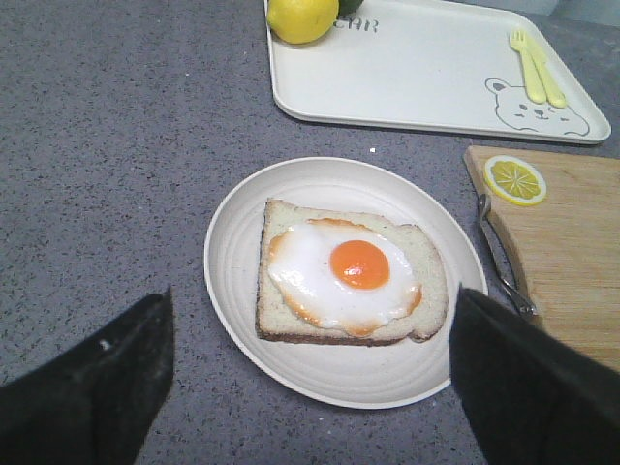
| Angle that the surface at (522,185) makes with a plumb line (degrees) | 88° |
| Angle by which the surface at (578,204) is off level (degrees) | 2° |
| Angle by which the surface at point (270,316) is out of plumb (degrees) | 84° |
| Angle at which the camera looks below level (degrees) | 52° |
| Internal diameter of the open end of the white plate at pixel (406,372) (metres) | 0.184 m |
